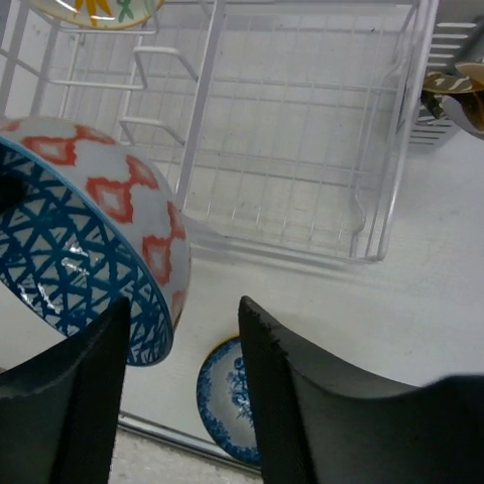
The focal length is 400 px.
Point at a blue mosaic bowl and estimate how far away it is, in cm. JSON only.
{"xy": [222, 385], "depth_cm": 40.2}
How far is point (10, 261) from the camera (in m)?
0.199
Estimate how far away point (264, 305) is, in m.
0.433
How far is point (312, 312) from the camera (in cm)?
41.9
